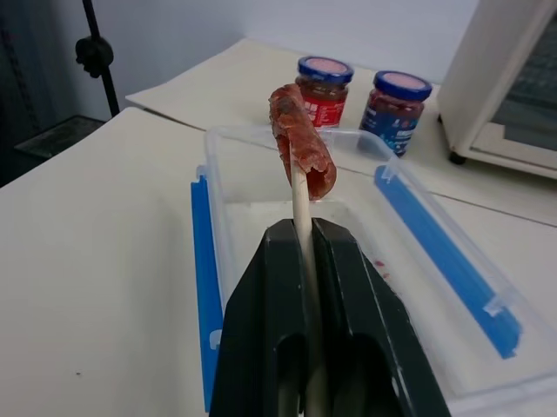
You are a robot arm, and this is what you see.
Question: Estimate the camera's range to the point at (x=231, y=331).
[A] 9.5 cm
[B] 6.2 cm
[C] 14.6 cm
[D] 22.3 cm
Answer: [B]

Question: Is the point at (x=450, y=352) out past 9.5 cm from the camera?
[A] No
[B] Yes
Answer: [B]

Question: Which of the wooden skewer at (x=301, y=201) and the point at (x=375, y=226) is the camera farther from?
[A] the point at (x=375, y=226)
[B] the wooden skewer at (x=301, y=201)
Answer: [A]

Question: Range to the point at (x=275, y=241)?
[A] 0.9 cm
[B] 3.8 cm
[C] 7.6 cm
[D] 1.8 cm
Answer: [C]

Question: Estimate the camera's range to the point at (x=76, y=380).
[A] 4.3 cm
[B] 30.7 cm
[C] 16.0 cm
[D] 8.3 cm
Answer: [C]

